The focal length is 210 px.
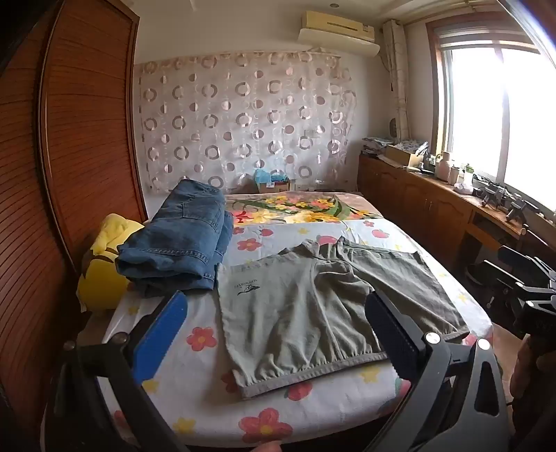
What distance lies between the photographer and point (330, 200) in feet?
4.905

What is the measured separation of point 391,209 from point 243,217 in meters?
1.360

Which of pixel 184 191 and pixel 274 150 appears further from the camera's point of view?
pixel 274 150

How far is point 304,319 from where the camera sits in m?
0.284

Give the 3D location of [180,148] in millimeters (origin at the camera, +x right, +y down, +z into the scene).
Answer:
(-957, -814, 1866)

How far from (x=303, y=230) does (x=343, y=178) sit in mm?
1936

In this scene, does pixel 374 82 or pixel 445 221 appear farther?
pixel 374 82

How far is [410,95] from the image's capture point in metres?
1.547

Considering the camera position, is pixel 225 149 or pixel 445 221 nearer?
pixel 445 221

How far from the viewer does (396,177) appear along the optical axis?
5.348 ft

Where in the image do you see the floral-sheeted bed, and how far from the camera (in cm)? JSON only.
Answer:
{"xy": [194, 393], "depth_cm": 18.0}

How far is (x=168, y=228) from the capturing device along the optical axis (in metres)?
0.339

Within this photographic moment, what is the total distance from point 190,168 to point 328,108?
153.7 centimetres

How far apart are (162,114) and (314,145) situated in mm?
1587

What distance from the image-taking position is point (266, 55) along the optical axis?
5.055 feet

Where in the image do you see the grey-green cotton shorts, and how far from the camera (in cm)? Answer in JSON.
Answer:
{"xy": [312, 306], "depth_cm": 30.4}

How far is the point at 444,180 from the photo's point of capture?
128.7cm

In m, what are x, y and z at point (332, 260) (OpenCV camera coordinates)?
(0.112, 0.061, 0.414)

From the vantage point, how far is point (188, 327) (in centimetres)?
27.0
